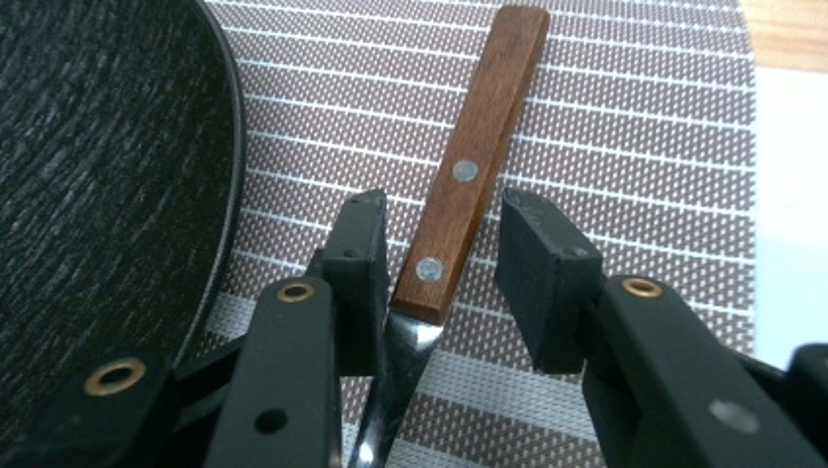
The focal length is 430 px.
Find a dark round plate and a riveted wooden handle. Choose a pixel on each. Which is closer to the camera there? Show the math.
Dark round plate: pixel (122, 121), depth ≈ 12.7 cm
Riveted wooden handle: pixel (479, 141), depth ≈ 9.9 cm
Comparison: 9.9 < 12.7
Closer to the camera: riveted wooden handle
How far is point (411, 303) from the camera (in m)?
0.09
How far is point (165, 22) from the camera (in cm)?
12.6
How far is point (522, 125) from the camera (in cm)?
12.1
